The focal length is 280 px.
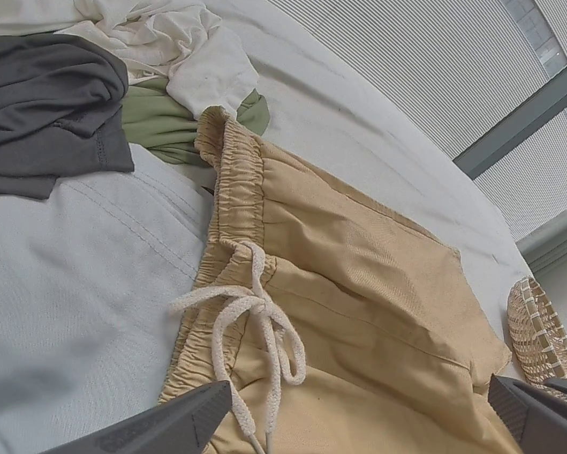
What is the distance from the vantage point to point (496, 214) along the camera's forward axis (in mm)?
1116

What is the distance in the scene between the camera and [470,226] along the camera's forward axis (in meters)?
0.633

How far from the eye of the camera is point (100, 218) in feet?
0.479

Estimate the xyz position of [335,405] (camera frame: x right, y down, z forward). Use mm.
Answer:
(32, 127, 171)

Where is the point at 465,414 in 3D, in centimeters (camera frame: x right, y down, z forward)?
(15.0, 16.6, 17.4)

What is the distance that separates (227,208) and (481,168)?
1.426 metres

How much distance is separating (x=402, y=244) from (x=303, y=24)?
1.030m

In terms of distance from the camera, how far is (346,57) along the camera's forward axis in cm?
102.8

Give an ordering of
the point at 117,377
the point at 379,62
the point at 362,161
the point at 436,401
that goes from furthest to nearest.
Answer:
1. the point at 379,62
2. the point at 362,161
3. the point at 436,401
4. the point at 117,377

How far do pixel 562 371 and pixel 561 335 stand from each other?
0.808ft

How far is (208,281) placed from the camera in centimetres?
17.0

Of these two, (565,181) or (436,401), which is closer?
(436,401)

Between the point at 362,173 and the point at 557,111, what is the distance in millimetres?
1290

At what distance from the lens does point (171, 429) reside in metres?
0.061

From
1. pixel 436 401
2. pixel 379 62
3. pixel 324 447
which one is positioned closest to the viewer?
pixel 324 447

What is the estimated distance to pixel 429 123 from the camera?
1156mm

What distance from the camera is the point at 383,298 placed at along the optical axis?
17.7 cm

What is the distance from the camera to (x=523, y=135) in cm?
96.8

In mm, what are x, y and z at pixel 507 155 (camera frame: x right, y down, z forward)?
(1093, -384, 1067)

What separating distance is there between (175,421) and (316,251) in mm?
131

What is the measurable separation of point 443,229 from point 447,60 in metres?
0.948

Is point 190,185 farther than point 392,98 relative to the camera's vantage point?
No
